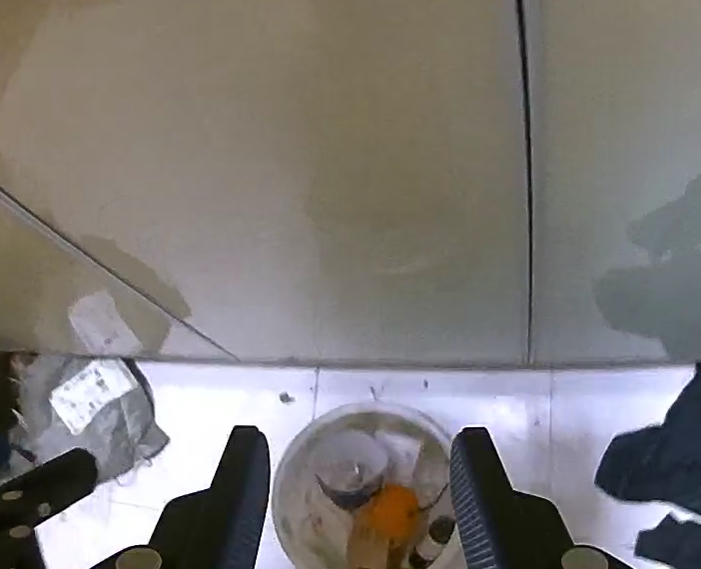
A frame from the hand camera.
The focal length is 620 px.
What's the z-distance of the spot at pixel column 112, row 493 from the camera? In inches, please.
29.4
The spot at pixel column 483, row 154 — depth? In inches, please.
11.2
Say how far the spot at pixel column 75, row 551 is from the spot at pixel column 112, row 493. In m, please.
0.107
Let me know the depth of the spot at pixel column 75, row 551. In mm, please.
726
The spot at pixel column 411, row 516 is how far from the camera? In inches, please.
22.2
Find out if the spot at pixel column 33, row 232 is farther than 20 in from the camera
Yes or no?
No
